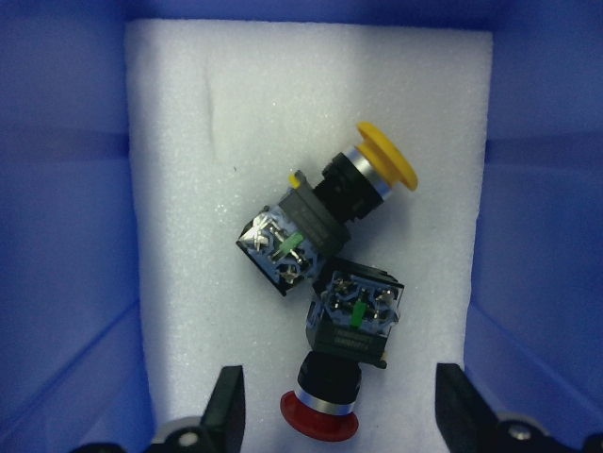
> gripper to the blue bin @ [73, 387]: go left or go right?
Left
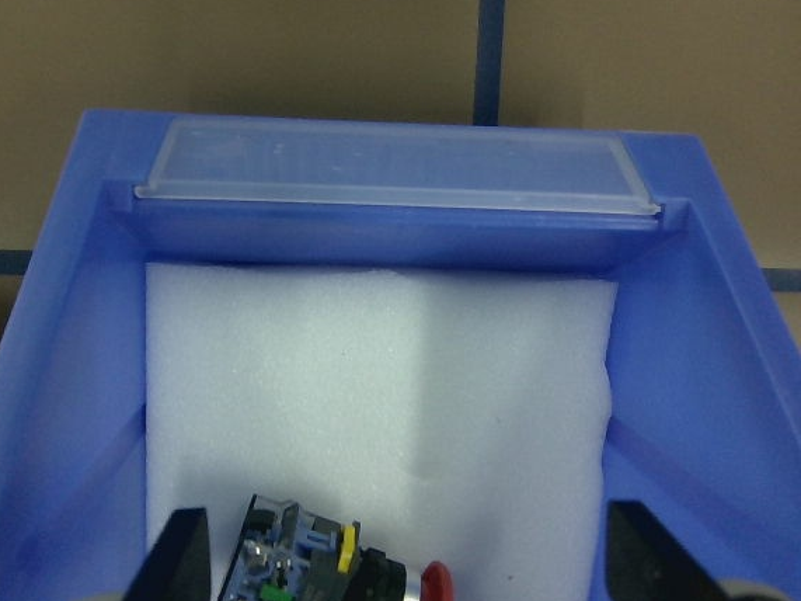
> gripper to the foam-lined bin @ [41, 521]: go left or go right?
Left
